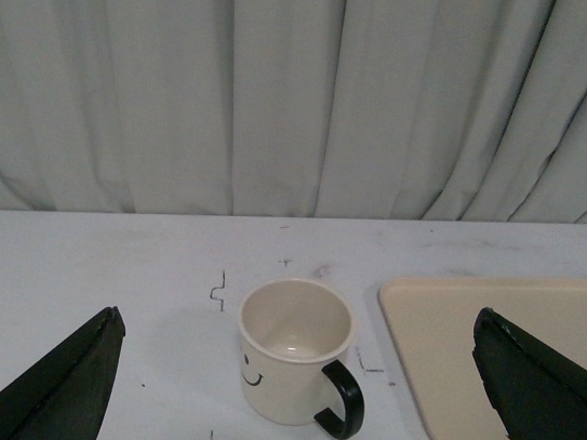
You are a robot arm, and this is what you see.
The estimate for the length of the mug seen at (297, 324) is 11.7 centimetres.
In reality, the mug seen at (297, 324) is 8.0 centimetres wide.
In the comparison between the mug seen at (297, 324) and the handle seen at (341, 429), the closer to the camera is the handle.
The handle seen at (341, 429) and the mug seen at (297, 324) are 10.2 centimetres apart.
